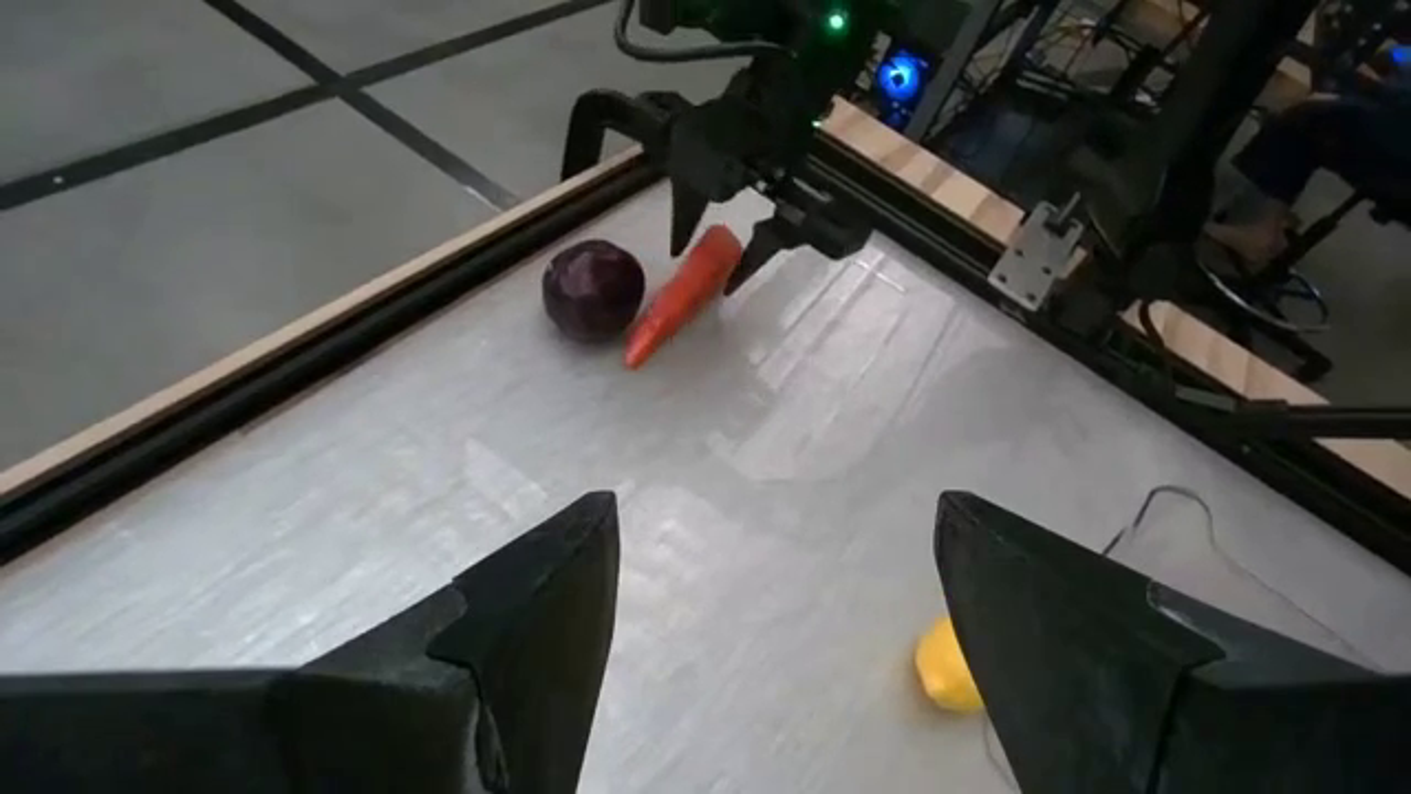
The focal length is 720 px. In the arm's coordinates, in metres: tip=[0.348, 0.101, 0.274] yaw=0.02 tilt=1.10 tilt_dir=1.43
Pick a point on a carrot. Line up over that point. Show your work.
Carrot: pixel (680, 301)
Going straight down, the gripper lands: below the image
Error right in the image ~ 0.037 m
Error up in the image ~ 0.325 m
Image right, in the arm's axes = (cos(yaw), sin(yaw)) = (cos(0.02), sin(0.02)) = (1.000, 0.020)
Image up, in the arm's axes = (-sin(yaw), cos(yaw)) = (-0.020, 1.000)
Move = error right * image right + error up * image up = 0.037 * (1.000, 0.020) + 0.325 * (-0.020, 1.000) = (0.030, 0.326) m
Goal = tip + move = (0.348, 0.101) + (0.030, 0.326) = (0.378, 0.427) m
Distance to move = sqrt(0.030**2 + 0.326**2) = 0.327 m
Lined up before the move (within 0.02 m)? 0.327 >= 0.02, so no
